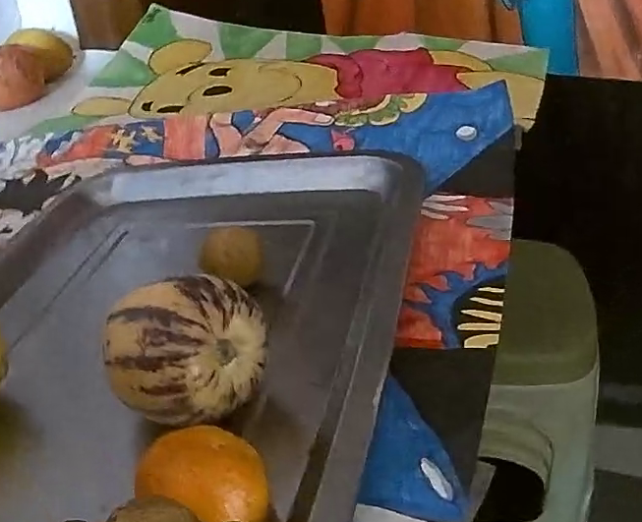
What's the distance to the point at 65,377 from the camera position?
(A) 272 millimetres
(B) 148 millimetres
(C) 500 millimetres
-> A
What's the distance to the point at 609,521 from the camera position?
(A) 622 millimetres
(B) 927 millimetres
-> B
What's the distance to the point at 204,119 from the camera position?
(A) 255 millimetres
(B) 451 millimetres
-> B
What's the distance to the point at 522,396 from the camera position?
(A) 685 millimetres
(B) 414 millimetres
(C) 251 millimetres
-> A
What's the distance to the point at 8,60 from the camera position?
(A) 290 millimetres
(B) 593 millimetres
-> B
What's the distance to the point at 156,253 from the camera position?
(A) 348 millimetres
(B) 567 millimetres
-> A
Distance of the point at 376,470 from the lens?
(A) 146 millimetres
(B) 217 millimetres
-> B
